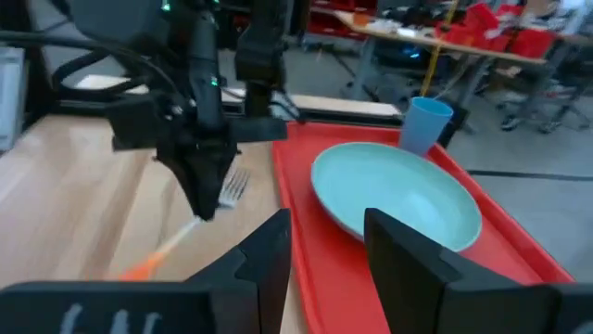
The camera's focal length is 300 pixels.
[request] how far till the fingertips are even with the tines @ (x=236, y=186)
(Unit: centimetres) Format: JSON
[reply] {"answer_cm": 30}
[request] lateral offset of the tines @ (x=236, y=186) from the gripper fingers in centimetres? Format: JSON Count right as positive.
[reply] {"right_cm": -10}
